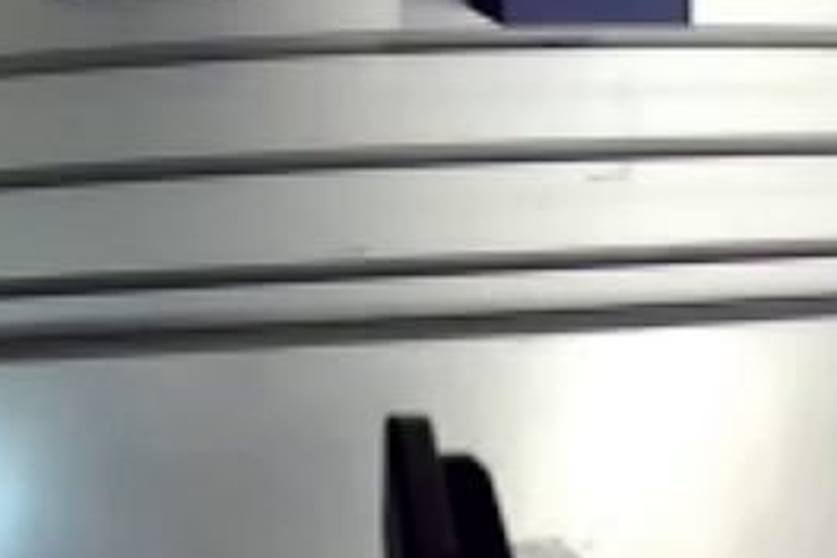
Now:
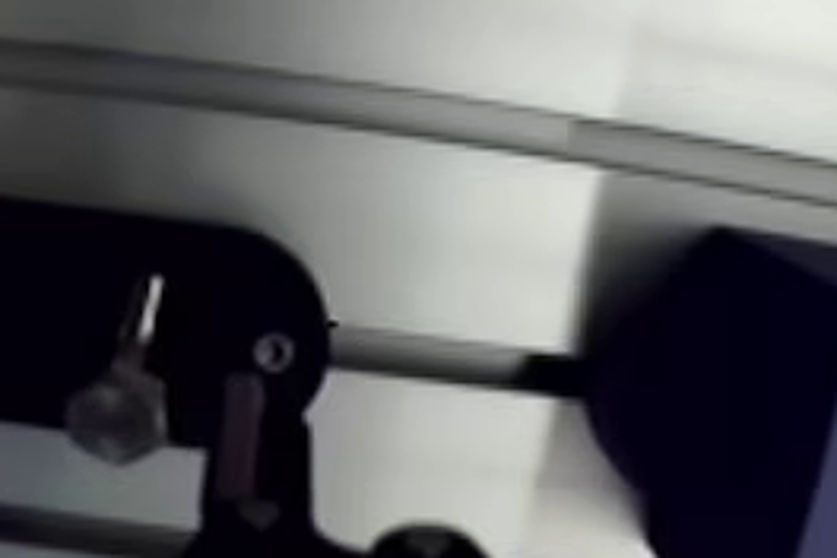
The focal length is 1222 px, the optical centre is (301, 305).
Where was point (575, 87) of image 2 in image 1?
out of view
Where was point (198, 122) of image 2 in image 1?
out of view
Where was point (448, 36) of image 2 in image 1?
out of view
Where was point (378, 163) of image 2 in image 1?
out of view
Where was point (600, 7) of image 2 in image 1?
out of view
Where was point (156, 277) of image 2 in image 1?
out of view
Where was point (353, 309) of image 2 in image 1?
out of view
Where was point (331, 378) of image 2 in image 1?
out of view
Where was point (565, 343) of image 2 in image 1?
out of view
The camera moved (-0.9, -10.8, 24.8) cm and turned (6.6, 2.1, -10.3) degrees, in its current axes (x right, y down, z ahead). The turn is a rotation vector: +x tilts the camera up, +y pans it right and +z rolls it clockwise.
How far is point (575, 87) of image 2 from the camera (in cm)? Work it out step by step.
In image 1: out of view, so can't triangulate
Depth ~ 24.1 cm
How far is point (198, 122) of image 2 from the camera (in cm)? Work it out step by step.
In image 1: out of view, so can't triangulate
Depth ~ 24.3 cm
